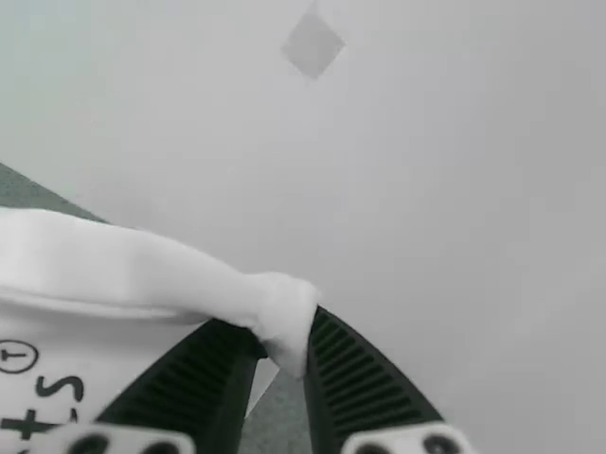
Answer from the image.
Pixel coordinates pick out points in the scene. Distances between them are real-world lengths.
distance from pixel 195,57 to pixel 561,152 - 47.5 centimeters.
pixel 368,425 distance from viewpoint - 8.2 centimeters.
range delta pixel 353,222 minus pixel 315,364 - 49.7 centimeters.
